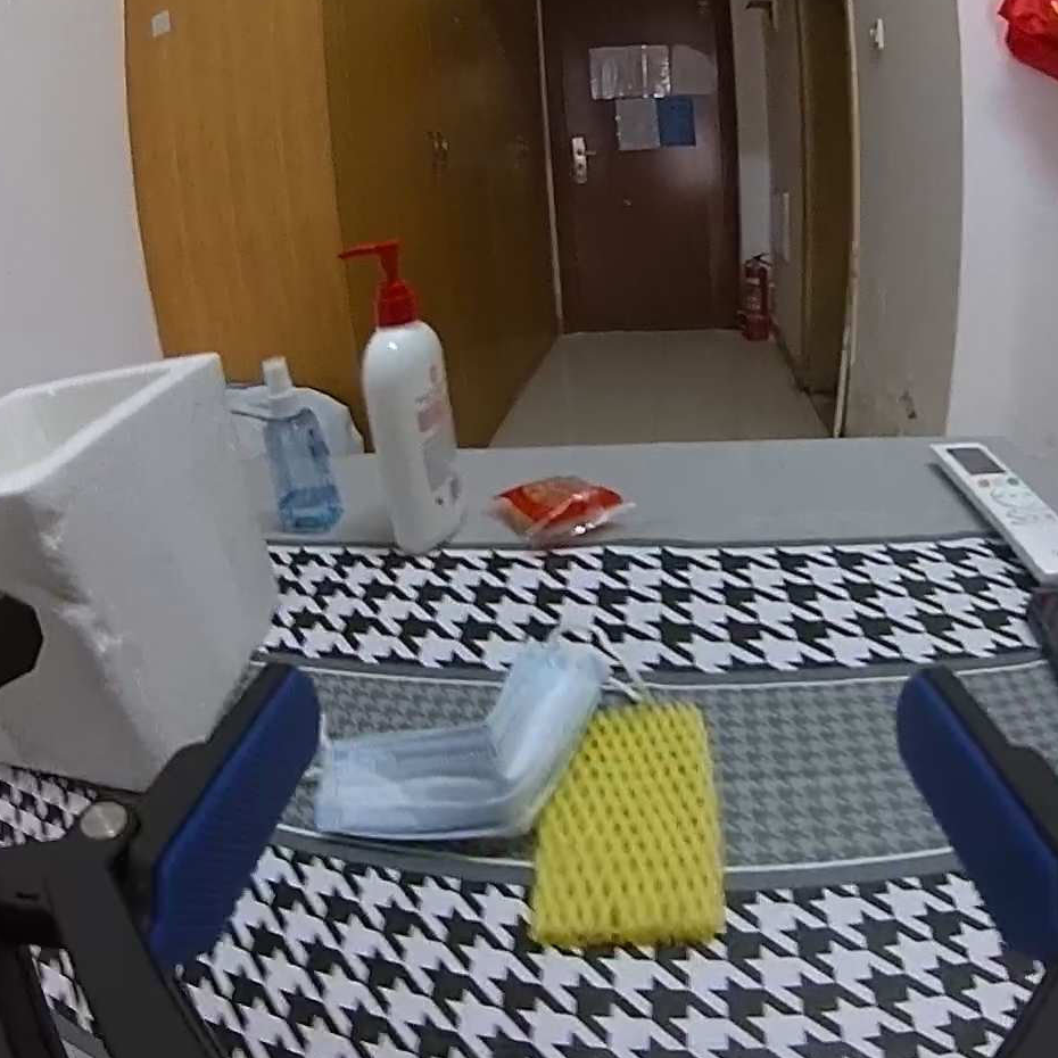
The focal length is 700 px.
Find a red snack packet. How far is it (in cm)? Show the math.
Pixel: (558, 509)
Edge pixels: (502, 520), (623, 497)
Size in pixels = √((623 − 502)² + (520 − 497)²) = 123 px
Actual size ≈ 8.5 cm
Distance = focal length × actual size ÷ size in pixels = 700 × 8.5 ÷ 123 = 48.4 cm
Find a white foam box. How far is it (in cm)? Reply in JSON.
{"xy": [96, 498], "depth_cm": 22.5}
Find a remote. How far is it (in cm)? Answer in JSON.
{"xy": [1050, 550], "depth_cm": 36.4}
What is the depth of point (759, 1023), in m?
0.165
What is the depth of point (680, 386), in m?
3.071
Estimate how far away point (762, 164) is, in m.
3.487
